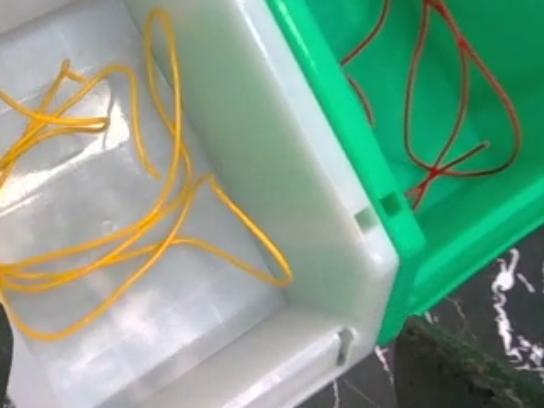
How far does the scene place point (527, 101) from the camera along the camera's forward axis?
31.2 centimetres

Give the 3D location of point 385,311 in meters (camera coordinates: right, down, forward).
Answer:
(0.039, 0.038, 0.260)

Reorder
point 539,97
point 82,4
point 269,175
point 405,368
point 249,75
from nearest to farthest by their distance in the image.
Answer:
1. point 405,368
2. point 249,75
3. point 269,175
4. point 82,4
5. point 539,97

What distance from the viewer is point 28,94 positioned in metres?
0.266

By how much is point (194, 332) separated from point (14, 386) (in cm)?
10.6

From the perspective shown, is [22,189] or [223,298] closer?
[22,189]

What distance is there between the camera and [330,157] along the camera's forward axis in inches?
8.98

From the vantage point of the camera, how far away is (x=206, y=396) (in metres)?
0.255

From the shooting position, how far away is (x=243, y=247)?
0.296 meters

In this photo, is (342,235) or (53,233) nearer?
(342,235)

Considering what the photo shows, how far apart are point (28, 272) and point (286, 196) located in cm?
9.7

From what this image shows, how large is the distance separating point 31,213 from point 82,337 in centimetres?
5.0

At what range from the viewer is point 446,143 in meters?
0.335

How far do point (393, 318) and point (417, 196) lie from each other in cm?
7.9

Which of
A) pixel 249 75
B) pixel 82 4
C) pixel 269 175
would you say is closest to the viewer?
pixel 249 75

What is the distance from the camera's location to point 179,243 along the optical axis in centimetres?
28.5

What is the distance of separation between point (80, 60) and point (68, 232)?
6.5 cm

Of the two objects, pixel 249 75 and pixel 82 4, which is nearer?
pixel 249 75

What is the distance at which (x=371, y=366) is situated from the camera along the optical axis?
1.047ft

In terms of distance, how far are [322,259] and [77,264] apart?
0.090m

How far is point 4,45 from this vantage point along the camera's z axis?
263 mm

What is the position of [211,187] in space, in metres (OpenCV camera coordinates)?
(-0.025, -0.006, 0.292)

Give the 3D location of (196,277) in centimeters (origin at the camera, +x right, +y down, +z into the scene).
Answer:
(-3.0, 2.9, 28.7)
